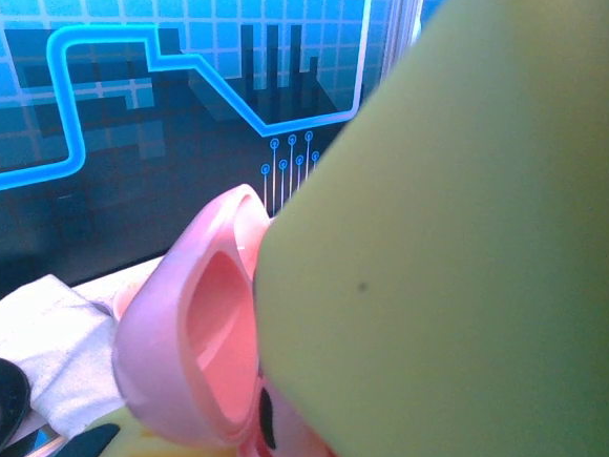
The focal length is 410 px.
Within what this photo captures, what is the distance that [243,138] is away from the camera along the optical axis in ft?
1.992

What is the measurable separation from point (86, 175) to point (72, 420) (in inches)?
10.93

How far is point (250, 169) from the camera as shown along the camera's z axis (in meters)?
0.639

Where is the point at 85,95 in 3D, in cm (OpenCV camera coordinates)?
(-23.9, -14.5, 44.2)

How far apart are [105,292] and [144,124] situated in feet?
0.699

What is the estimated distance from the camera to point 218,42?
0.522m

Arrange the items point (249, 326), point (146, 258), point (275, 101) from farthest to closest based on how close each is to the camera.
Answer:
1. point (275, 101)
2. point (146, 258)
3. point (249, 326)

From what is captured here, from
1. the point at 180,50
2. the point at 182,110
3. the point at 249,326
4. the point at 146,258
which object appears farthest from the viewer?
the point at 146,258

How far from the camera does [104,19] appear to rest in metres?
0.427

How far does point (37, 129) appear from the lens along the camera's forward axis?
424 millimetres

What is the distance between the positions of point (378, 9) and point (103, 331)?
25.03 inches

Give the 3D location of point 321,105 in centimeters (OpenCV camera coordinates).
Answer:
(2.9, -20.6, 68.8)

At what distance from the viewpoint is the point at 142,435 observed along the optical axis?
0.060 meters

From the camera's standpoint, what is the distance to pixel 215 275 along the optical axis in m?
0.062

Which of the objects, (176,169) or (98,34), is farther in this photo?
(176,169)

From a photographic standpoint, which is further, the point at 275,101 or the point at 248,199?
the point at 275,101

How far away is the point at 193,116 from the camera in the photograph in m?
0.539

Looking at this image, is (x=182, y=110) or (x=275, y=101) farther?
(x=275, y=101)

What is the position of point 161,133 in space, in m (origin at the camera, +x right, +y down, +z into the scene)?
(-0.182, -0.120, 0.519)

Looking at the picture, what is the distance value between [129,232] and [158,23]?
260 mm

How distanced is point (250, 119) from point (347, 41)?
218 mm

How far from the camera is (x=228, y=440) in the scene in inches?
1.95

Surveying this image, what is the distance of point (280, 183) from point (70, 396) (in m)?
0.447
